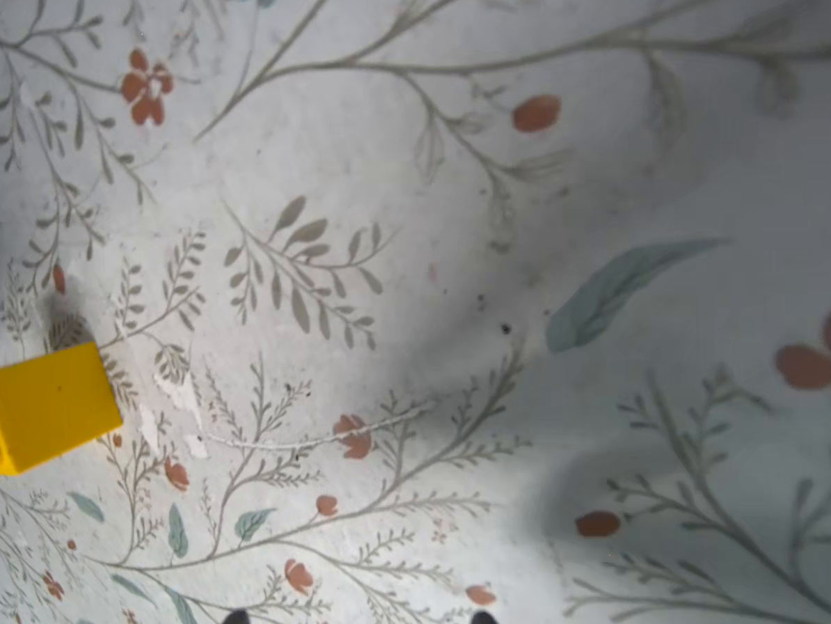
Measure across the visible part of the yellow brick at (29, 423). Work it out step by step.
True size ≈ 3.1 cm
Opposite edges: (13, 365), (41, 462)
Apparent size = √((41 - 13)² + (462 - 365)²) = 101 px
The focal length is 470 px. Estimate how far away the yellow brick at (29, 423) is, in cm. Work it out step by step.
Distance = focal length · true size / apparent size = 470 · 3.1 / 101 = 14.4 cm
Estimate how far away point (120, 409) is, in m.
0.18
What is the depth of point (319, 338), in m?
0.12
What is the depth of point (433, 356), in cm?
10.8
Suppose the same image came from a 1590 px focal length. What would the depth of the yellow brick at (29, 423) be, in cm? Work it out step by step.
Distance = focal length · true size / apparent size = 1590 · 3.1 / 101 = 48.8 cm
